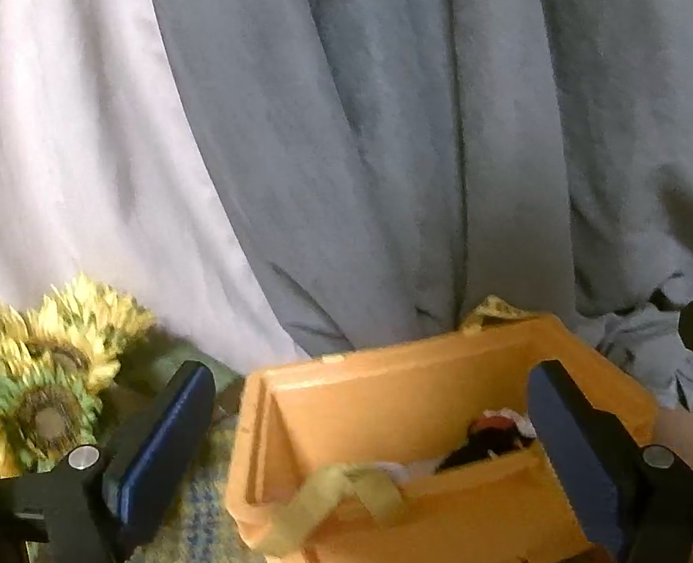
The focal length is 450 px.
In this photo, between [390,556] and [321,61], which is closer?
[390,556]

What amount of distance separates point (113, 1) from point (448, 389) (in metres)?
0.510

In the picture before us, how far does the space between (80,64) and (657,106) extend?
0.532 m

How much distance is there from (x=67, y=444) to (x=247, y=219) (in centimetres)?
26.8

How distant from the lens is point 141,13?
1.183 feet

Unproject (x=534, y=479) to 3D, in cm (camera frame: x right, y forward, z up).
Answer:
(11.4, 24.4, -12.5)

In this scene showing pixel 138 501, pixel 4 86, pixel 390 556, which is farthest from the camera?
pixel 4 86

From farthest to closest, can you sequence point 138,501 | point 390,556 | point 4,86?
1. point 4,86
2. point 390,556
3. point 138,501

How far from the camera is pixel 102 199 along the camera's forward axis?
358 mm

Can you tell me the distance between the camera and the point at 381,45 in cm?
32.9

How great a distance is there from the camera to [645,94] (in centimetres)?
32.2

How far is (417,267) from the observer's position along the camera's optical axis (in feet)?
1.372

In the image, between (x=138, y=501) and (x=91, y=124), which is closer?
(x=138, y=501)

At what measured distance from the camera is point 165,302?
0.409 metres

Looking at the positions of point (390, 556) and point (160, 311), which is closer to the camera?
point (390, 556)

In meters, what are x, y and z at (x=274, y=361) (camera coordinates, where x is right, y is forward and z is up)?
(-0.078, 0.477, -0.087)

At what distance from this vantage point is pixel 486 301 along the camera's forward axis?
0.407 m

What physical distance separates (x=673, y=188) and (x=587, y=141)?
10.4 centimetres

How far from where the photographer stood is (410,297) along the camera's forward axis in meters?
0.429

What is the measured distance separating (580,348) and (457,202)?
0.175 m

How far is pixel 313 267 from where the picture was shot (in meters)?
0.401

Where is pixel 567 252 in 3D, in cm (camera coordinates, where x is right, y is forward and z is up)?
(22.0, 41.2, 2.6)

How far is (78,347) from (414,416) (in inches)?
12.03
